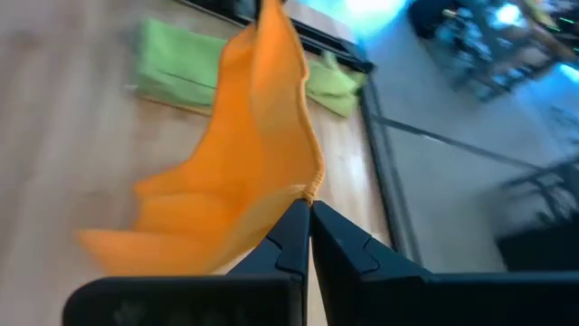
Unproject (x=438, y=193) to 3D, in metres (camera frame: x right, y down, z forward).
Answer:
(1.190, 0.241, 2.325)

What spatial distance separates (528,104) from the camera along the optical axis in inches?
166.22

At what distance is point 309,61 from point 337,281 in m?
0.678

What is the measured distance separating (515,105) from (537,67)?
0.739 metres

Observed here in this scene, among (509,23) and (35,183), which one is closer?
(35,183)

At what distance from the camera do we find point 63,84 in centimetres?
41.5

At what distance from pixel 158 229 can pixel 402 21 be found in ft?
13.187

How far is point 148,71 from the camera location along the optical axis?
0.458m

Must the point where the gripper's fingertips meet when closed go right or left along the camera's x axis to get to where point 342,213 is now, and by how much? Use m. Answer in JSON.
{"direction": "right", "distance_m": 0.093}

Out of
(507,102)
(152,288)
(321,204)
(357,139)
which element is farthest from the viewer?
(507,102)

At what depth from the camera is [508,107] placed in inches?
152.09

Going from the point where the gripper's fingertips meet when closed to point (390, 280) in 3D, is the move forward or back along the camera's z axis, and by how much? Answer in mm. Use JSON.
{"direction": "back", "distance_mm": 60}

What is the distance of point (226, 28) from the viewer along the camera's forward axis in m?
0.630

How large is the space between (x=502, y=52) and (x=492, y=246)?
2.275 metres

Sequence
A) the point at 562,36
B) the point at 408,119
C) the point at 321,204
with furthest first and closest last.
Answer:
the point at 562,36, the point at 408,119, the point at 321,204

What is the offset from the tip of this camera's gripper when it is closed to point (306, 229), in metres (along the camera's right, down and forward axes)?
(-0.006, -0.001, -0.030)

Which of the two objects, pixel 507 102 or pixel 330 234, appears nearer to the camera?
pixel 330 234

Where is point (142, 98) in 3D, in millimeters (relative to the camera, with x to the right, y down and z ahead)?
(-232, -103, 465)

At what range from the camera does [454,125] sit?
9.789ft

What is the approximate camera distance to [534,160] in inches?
134.74

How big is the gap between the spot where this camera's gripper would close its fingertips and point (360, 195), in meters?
0.522

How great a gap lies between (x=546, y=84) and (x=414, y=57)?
2.195 m

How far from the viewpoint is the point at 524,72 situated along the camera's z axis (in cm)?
346.9

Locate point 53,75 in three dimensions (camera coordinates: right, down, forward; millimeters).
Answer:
(-334, -124, 414)

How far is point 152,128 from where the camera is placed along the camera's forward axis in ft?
1.485

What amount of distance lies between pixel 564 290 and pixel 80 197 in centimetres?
44.4

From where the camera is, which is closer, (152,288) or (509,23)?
(152,288)
